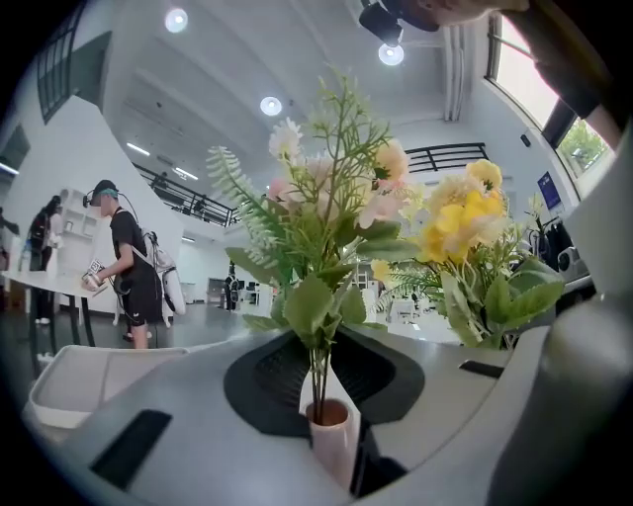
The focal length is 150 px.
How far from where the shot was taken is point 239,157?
4845 mm

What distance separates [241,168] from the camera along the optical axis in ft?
17.33

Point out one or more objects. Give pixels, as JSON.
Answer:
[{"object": "small pink vase", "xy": [333, 446]}]
